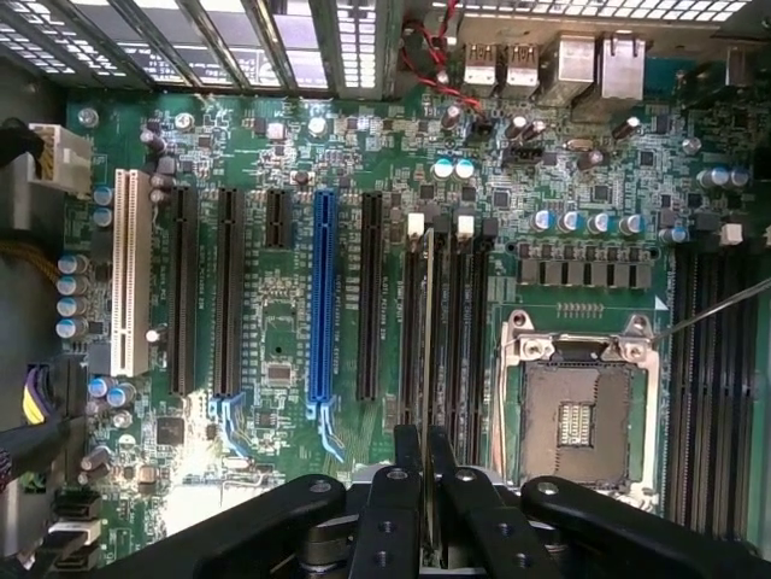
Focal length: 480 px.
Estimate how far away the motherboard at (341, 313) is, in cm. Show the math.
True span ≈ 27.1 cm
Endpoints: (62, 329), (674, 296)
Apparent span = √((674 − 62)² + (329 − 296)²) = 613 px
Distance = focal length × true span / apparent span = 480 × 27.1 / 613 = 21.2 cm
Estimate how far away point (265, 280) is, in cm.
21.2
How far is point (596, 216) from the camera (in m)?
0.21
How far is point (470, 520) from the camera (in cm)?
8.7
